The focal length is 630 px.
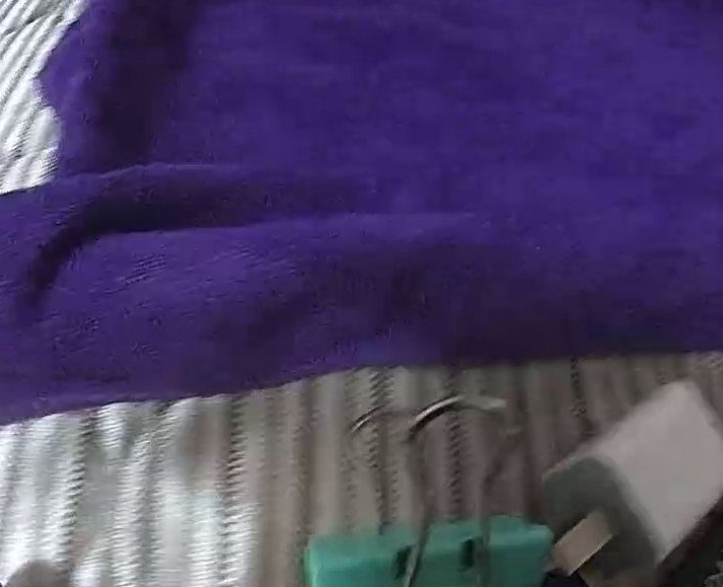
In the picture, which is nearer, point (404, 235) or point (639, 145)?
point (404, 235)

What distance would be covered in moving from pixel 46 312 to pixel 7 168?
0.10m

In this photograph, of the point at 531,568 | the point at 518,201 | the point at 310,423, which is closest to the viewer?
the point at 531,568

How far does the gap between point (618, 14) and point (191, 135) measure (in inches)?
8.72

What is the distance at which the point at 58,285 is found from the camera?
0.10 metres

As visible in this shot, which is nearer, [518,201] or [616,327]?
[616,327]

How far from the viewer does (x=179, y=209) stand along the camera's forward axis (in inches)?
4.52

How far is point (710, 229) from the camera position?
0.13 metres

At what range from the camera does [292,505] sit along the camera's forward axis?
0.12 m

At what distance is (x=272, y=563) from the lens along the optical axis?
109 mm

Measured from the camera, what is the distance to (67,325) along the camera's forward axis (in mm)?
98

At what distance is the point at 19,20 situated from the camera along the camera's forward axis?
23.3 centimetres

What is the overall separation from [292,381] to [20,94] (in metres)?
0.16

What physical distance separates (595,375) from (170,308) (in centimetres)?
10.0

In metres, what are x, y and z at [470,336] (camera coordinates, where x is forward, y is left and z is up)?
(0.127, -0.022, -0.008)

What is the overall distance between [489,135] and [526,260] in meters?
0.08

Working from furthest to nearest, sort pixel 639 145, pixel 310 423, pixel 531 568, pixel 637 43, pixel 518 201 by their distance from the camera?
1. pixel 637 43
2. pixel 639 145
3. pixel 518 201
4. pixel 310 423
5. pixel 531 568

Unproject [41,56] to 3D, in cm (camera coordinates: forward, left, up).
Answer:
(21.2, 12.1, 10.0)

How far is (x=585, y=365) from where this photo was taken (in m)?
0.14

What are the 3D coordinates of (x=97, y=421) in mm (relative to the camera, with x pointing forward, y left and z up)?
(122, 56, -26)

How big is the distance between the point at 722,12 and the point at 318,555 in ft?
1.11

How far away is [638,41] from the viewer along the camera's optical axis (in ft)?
0.83

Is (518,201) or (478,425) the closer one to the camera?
(478,425)
